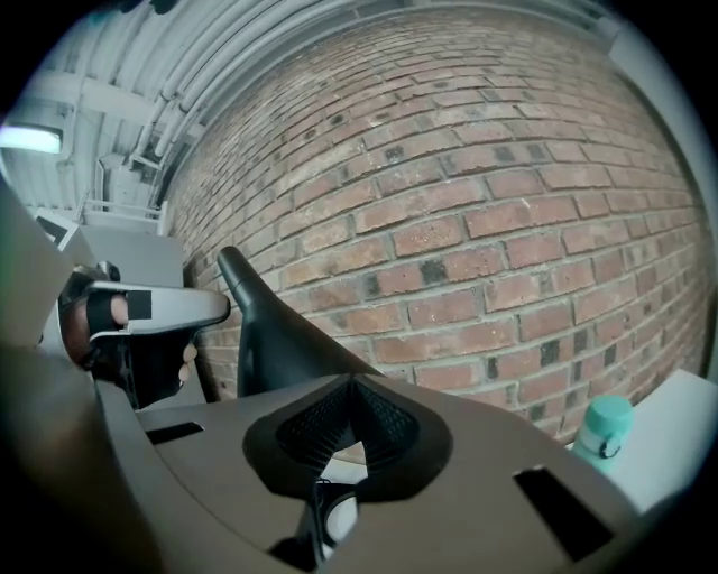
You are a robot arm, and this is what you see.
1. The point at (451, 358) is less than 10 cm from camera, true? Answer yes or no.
No.
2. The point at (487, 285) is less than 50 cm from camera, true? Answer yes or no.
Yes.
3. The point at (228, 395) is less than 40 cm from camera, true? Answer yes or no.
No.
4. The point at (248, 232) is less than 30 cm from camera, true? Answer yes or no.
No.
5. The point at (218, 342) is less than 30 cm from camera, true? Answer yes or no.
No.
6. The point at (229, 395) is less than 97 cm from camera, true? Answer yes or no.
Yes.
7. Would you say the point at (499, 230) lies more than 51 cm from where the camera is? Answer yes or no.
No.
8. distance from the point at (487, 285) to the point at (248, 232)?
55.6 cm.
